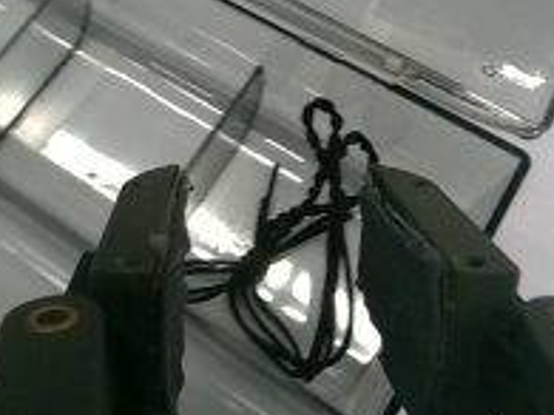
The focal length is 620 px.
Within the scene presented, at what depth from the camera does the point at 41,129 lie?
0.548ft

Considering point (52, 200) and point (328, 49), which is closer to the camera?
point (328, 49)

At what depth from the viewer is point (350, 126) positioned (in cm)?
17.0

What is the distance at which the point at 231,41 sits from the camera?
175 mm

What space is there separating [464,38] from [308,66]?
0.150 ft

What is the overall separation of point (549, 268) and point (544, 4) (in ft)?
0.25

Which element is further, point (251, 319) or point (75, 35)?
point (75, 35)

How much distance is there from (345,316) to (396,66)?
6.1 centimetres

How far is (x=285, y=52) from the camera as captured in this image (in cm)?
17.4

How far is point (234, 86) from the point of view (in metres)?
0.17

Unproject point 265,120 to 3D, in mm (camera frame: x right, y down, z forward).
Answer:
(-4, -24, 168)

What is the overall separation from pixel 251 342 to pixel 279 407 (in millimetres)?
16

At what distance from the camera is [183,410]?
0.15m

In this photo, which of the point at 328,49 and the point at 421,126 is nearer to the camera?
the point at 328,49

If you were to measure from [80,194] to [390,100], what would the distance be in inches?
3.44

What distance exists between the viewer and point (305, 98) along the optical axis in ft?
0.56

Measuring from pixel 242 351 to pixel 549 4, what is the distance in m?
0.13

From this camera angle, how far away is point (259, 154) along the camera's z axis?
166 millimetres

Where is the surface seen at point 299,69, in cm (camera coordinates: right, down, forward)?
(0.6, -3.9, 17.2)

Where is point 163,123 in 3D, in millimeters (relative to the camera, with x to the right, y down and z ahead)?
(-32, -23, 169)

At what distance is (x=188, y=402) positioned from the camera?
5.88 inches
